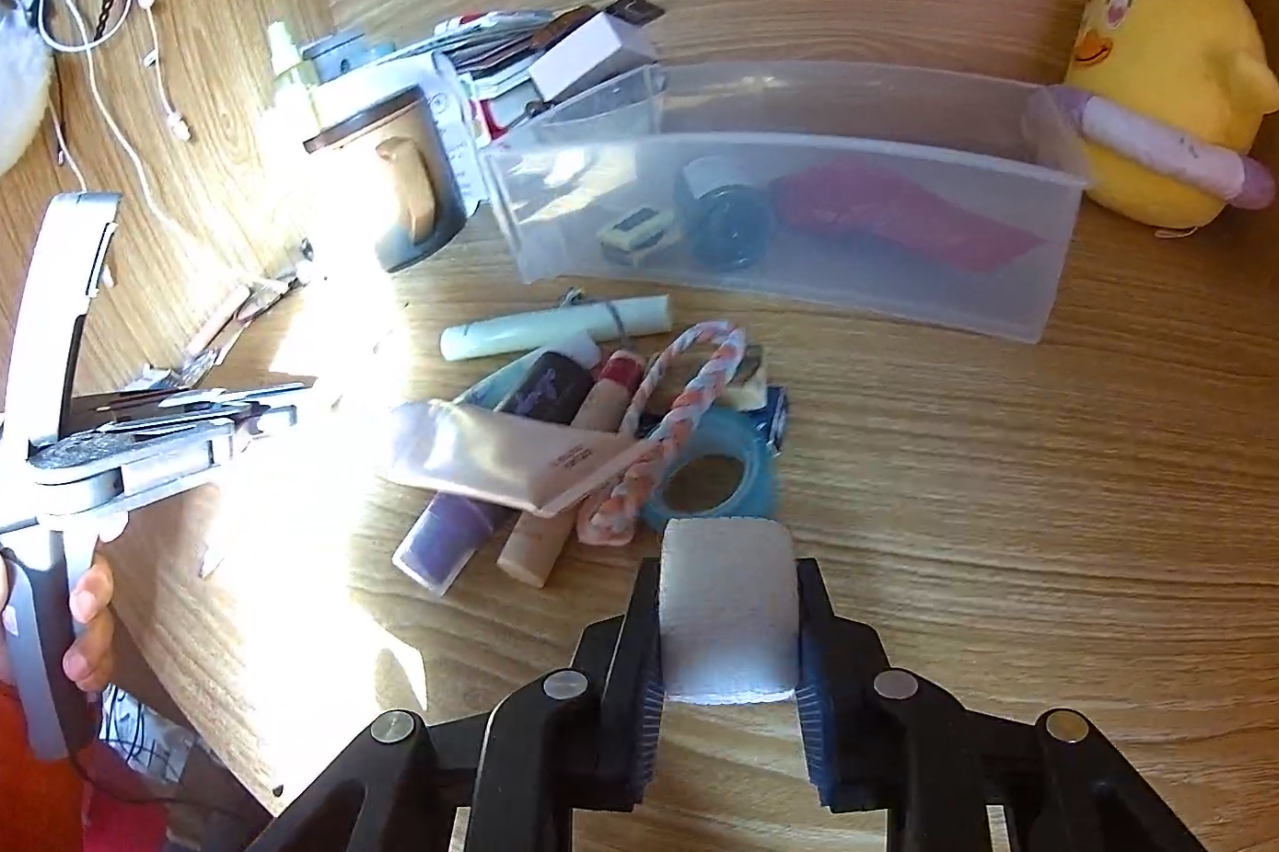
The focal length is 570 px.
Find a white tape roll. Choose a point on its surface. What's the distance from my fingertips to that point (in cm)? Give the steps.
Where the fingertips would meet: pixel (727, 594), depth ≈ 12.9 cm
White tape roll: pixel (730, 597), depth ≈ 9.6 cm
Ahead = object depth - fingertip depth = 9.6 - 12.9 = -3.3 cm
Right of the fingertips ≈ 0.0 cm
Down from the fingertips ≈ -0.9 cm
Distance = √(ahead² + right² + down²) = √((-3.3)² + 0.0² + (-0.9)²) = 3.4 cm
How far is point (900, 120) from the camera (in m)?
0.29
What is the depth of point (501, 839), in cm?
4.5
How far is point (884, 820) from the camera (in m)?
0.10
